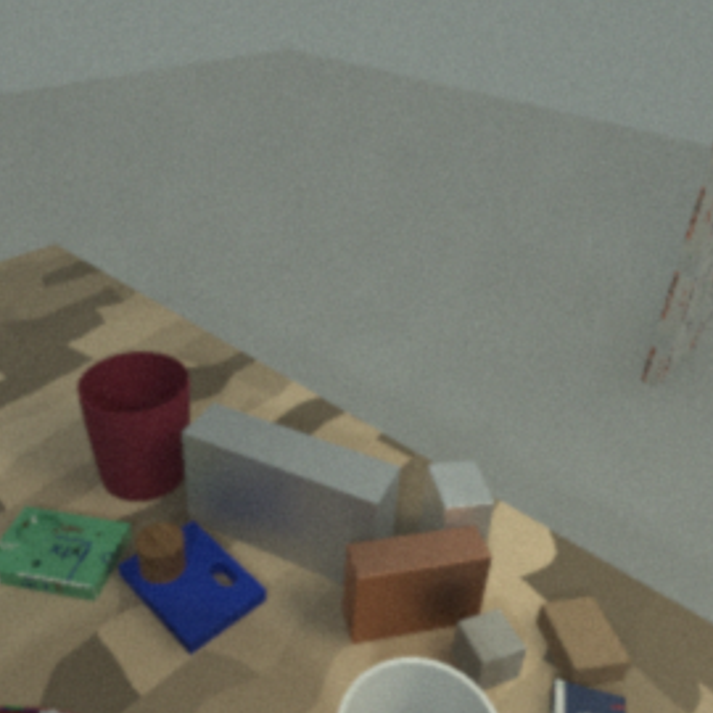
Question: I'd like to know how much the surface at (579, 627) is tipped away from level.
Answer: 0°

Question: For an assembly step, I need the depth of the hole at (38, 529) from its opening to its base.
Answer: 7 millimetres

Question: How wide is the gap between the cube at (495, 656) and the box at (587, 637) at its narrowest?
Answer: 31 millimetres

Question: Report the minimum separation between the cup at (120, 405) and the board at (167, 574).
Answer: 49 millimetres

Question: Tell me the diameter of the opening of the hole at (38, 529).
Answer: 33 millimetres

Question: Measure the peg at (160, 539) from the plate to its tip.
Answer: 29 millimetres

